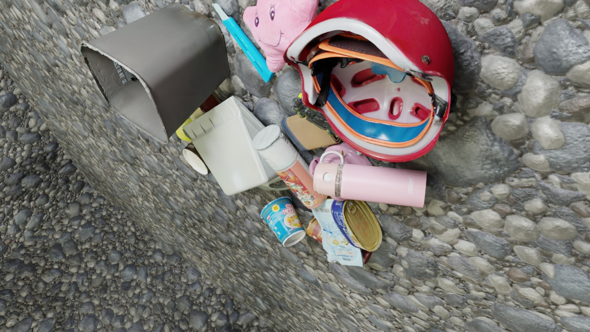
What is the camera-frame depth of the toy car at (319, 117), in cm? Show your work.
Opposite edges: (294, 98), (337, 141)
Actual size parallel to the image plane: about 10.2 cm
Apparent size = sqrt((337 - 294)^2 + (141 - 98)^2) = 61 px
Focal length: about 420 px
Depth = focal length * actual size / apparent size = 420 * 10.2 / 61 = 70.2 cm
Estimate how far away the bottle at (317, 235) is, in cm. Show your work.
Opposite edges: (308, 224), (368, 261)
Actual size parallel to the image plane: about 18.1 cm
Apparent size = sqrt((368 - 308)^2 + (261 - 224)^2) = 70 px
Depth = focal length * actual size / apparent size = 420 * 18.1 / 70 = 108.6 cm
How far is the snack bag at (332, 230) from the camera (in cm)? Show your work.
Opposite edges: (326, 199), (351, 265)
Actual size parallel to the image plane: about 17.3 cm
Apparent size = sqrt((351 - 326)^2 + (265 - 199)^2) = 71 px
Depth = focal length * actual size / apparent size = 420 * 17.3 / 71 = 102.3 cm
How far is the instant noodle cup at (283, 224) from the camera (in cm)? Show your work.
Opposite edges: (273, 200), (293, 245)
Actual size parallel to the image plane: about 13.2 cm
Apparent size = sqrt((293 - 273)^2 + (245 - 200)^2) = 49 px
Depth = focal length * actual size / apparent size = 420 * 13.2 / 49 = 113.1 cm
